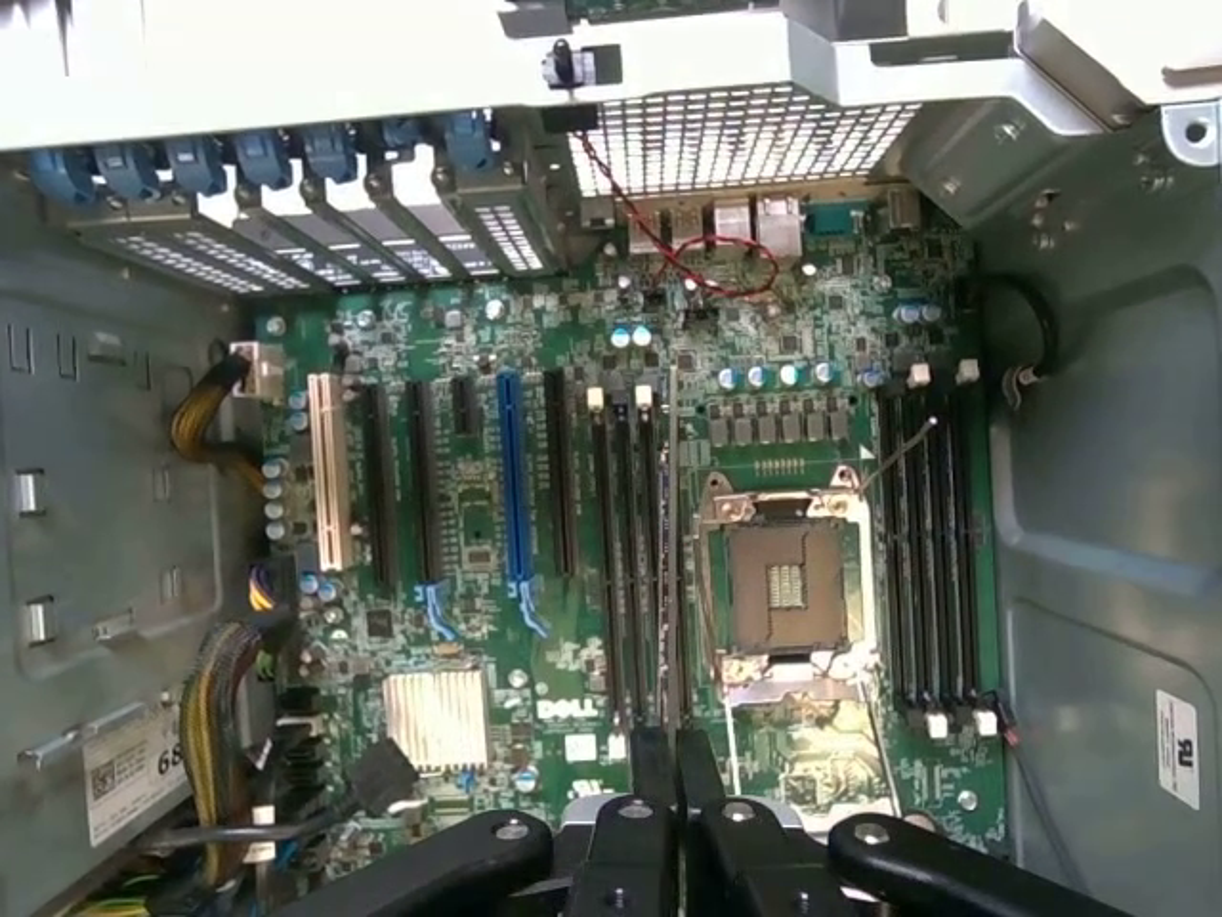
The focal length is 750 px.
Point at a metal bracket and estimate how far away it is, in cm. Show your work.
Pixel: (1180, 132)
Endpoints: (1191, 104), (1191, 165)
Apparent span = 165 - 104 = 61 px
True span ≈ 1.5 cm
Distance from the camera = focal length × true span / apparent span = 750 × 1.5 / 61 = 18.4 cm
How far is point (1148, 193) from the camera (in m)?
0.20
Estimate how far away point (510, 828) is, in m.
0.10
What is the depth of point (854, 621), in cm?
33.1
